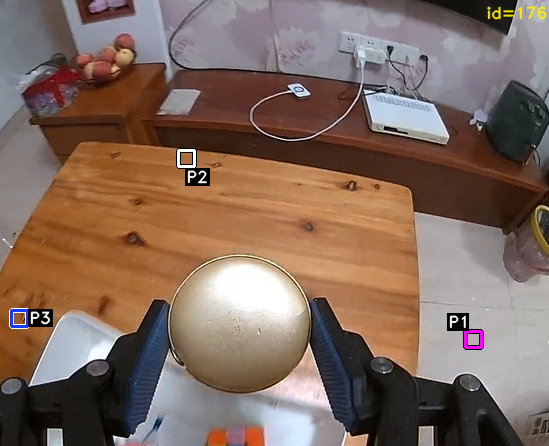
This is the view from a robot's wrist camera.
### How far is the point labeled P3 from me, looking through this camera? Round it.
about 32 cm

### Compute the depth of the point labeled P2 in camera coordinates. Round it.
about 51 cm

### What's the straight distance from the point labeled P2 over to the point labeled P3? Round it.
about 38 cm

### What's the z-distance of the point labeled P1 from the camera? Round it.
about 96 cm

